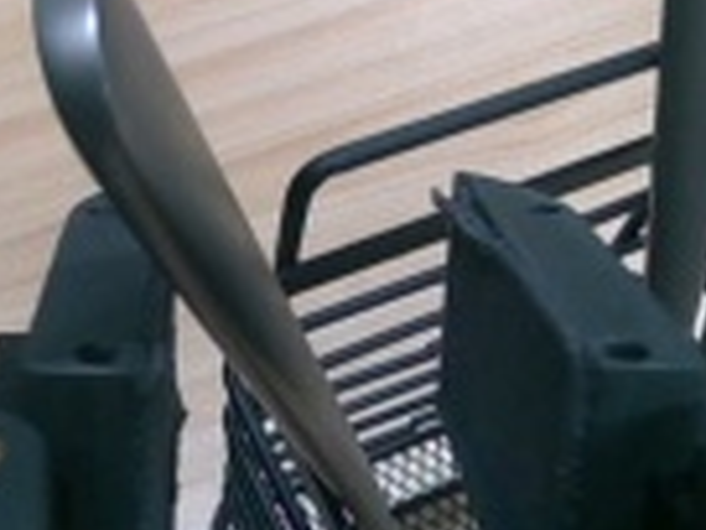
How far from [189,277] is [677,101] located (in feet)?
0.30

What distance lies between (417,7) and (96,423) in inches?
10.88

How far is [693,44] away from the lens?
0.13 metres

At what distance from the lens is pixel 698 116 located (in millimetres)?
136

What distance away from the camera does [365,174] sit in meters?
0.30

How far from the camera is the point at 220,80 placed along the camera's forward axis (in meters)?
0.31

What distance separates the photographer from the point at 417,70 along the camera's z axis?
322 mm

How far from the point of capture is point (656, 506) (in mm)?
80

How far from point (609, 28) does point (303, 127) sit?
0.10 m

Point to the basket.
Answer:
(552, 142)

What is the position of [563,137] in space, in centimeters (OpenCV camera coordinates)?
(5.6, -3.5, 31.7)

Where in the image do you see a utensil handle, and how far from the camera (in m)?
(179, 210), 0.054 m

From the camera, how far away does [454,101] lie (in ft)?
1.04

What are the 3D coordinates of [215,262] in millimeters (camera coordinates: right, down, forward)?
(-7, 0, 59)

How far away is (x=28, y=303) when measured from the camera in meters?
0.27
